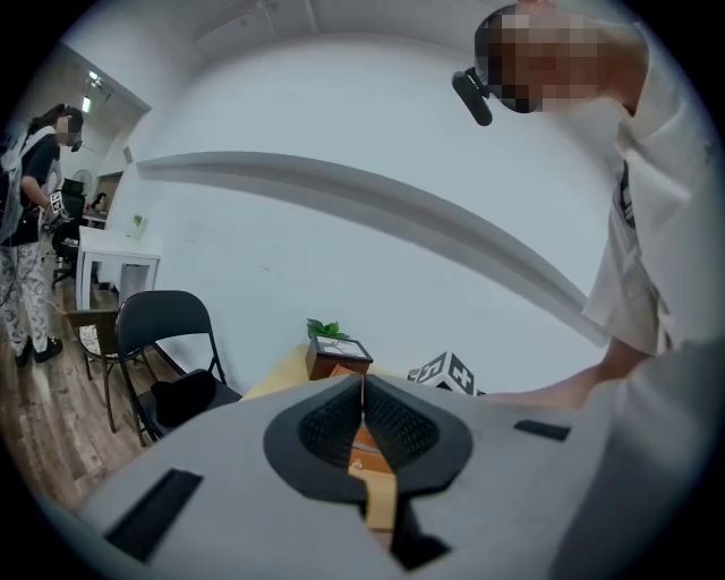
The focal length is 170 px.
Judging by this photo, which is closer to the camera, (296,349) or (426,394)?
(426,394)

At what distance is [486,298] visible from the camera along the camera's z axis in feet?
2.359

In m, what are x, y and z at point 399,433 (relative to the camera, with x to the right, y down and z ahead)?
(0.018, 0.069, 0.067)

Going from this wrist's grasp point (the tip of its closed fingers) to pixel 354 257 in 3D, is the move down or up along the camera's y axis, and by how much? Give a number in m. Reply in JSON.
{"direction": "up", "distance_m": 0.198}

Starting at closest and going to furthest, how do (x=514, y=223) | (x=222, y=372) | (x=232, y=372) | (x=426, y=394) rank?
(x=426, y=394) < (x=514, y=223) < (x=222, y=372) < (x=232, y=372)

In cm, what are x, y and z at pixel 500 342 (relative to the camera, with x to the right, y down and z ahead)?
(70.8, 27.2, 72.2)

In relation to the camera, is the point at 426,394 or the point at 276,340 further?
the point at 276,340

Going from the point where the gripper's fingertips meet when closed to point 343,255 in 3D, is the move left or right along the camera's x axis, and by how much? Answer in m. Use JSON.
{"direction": "left", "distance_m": 0.092}

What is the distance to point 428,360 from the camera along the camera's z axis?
748mm

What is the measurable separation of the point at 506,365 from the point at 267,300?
1304 millimetres

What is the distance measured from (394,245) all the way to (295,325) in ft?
1.954

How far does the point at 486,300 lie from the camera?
719 millimetres

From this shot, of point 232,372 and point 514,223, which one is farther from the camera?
point 232,372

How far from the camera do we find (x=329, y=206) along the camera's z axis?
75.0 cm

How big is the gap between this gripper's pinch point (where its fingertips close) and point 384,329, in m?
0.661

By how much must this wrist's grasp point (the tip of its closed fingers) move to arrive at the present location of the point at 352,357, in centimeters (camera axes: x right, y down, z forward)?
(-4.1, 17.7, 45.1)

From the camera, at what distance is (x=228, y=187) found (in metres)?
0.784

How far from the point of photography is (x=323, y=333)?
710 mm

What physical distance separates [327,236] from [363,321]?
0.419m

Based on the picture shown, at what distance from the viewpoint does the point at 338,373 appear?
49.8 centimetres

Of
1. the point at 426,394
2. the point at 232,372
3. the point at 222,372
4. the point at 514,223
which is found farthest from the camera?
the point at 232,372

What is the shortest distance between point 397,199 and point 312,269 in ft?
1.637

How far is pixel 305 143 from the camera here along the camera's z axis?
59.1 centimetres

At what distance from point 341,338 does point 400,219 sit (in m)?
0.584

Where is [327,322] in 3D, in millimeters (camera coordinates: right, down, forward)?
(-159, 148, 767)

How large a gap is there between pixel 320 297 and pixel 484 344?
32.98 inches

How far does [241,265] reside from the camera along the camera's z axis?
78.6 centimetres
